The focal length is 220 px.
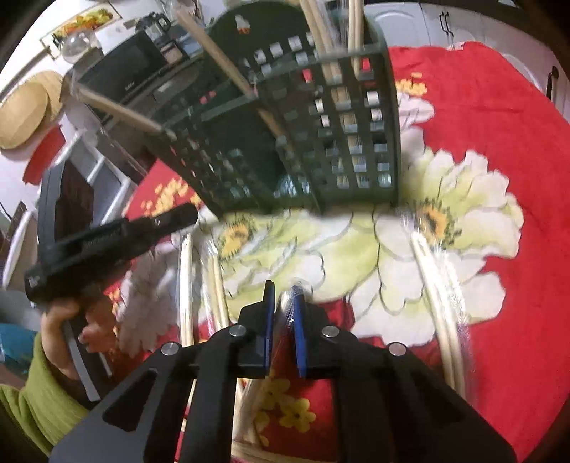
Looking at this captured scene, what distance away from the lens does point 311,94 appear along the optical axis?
3.66 inches

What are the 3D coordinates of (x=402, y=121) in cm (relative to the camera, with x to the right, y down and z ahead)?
(12.0, -11.4, 17.5)

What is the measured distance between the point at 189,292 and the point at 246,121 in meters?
0.143

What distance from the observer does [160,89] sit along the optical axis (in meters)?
1.063

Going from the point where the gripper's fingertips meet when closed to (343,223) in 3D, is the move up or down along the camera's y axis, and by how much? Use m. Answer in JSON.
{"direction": "up", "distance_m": 0.044}

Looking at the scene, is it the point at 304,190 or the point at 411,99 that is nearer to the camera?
the point at 304,190

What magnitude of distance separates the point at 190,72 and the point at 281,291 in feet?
5.996

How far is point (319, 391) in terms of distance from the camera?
10.2 cm

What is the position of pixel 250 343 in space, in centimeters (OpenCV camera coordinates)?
(-1.2, 4.1, 7.4)

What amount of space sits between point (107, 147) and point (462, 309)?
1.099 metres

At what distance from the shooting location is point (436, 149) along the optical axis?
5.66 inches

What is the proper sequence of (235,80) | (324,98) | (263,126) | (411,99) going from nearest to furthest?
1. (324,98)
2. (263,126)
3. (235,80)
4. (411,99)

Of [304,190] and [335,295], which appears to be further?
[304,190]

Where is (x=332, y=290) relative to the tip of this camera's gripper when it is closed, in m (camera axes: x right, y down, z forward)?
(0.030, -0.002, 0.002)

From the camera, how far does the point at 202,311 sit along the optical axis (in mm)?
164

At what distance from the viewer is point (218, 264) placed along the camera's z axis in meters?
0.182

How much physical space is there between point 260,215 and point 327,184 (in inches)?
2.62

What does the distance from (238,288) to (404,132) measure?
20.3cm

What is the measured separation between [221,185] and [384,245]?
0.140 m

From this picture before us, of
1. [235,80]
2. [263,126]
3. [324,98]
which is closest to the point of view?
[324,98]

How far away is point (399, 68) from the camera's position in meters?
0.232

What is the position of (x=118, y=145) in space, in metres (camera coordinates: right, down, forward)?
(-0.676, -0.365, 0.654)

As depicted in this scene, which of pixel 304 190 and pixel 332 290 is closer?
pixel 332 290

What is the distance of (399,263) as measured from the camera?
12.1cm

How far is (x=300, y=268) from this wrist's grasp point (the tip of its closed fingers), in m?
0.026

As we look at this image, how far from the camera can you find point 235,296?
15.8cm

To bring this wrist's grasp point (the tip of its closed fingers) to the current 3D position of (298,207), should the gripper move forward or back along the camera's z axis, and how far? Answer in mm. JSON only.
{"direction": "forward", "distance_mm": 48}
